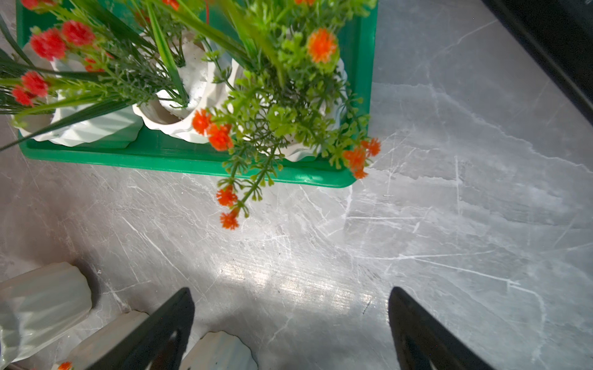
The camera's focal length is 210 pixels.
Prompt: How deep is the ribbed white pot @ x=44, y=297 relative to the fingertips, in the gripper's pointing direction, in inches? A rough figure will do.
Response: ~4 in.

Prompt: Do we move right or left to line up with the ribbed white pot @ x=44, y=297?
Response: Left.

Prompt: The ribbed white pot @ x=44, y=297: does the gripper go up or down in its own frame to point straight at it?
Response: Down.

